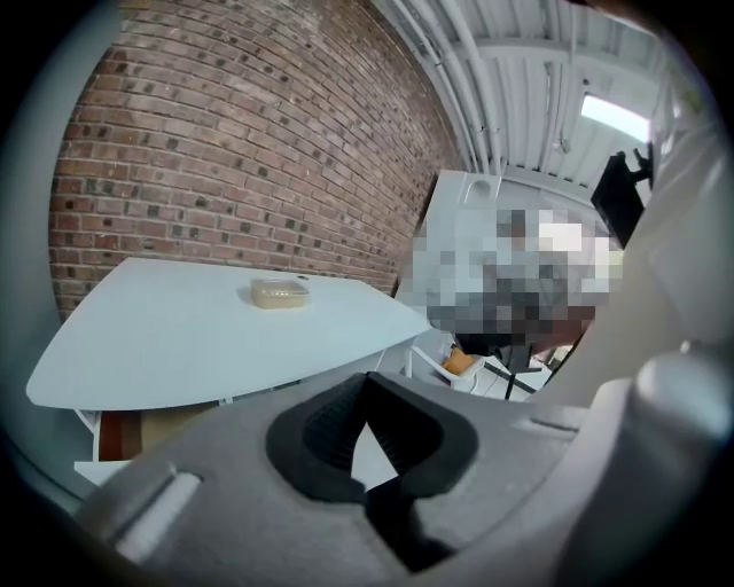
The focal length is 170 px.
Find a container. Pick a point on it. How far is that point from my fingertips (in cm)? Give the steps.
Where the fingertips would meet: pixel (379, 371), depth ≈ 11.0 cm
Container: pixel (280, 295), depth ≈ 44.6 cm
Ahead = object depth − fingertip depth = 44.6 − 11.0 = 33.6 cm
Right of the fingertips ≈ -24.7 cm
Down from the fingertips ≈ -4.4 cm
Distance = √(ahead² + right² + down²) = √(33.6² + (-24.7)² + (-4.4)²) = 41.9 cm
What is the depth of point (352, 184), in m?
0.869
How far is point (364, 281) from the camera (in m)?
1.296
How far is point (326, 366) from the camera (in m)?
0.317
